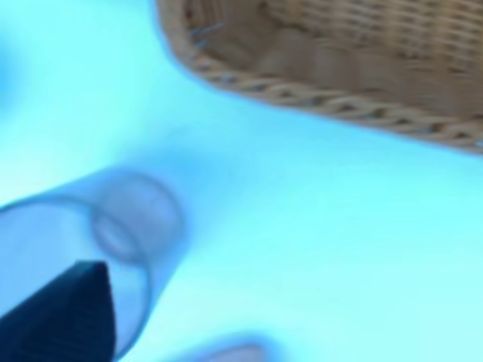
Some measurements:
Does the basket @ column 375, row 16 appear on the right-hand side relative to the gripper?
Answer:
yes
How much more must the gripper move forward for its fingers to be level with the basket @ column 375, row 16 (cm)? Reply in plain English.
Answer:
The gripper's remaining advance to be level with the basket @ column 375, row 16 is 18.5cm.
